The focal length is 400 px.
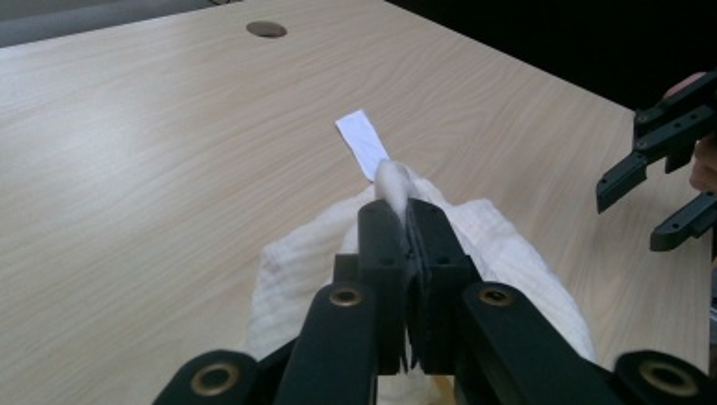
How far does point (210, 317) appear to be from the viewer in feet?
0.728

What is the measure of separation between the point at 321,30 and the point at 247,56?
0.130 m

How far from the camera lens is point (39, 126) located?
30.6 cm

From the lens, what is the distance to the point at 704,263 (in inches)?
12.86

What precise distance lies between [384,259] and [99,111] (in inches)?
13.48

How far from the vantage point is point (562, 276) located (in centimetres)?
29.0

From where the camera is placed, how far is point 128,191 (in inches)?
10.86

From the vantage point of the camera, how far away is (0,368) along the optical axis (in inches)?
7.35

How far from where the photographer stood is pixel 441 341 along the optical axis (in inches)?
2.97

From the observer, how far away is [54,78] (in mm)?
351

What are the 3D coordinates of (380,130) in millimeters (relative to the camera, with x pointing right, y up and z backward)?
(21, 68, -383)

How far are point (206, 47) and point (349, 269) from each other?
0.429 m

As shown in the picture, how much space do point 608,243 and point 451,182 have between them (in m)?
0.136

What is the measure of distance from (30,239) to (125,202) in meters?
0.054

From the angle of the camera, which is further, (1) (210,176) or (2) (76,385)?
(1) (210,176)

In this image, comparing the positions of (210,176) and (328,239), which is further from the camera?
(210,176)

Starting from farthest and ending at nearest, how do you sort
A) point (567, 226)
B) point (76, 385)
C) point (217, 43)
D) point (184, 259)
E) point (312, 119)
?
point (217, 43), point (312, 119), point (567, 226), point (184, 259), point (76, 385)

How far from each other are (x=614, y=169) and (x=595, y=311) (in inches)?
3.84

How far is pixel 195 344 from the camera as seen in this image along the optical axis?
0.210 meters

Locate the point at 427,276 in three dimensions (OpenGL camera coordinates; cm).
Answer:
(1.3, -1.4, -7.7)

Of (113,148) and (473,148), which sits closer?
(113,148)

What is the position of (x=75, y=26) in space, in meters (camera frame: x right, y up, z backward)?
(-0.968, 0.601, -1.372)

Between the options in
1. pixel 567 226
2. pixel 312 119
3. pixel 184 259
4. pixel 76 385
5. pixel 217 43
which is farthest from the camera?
pixel 217 43
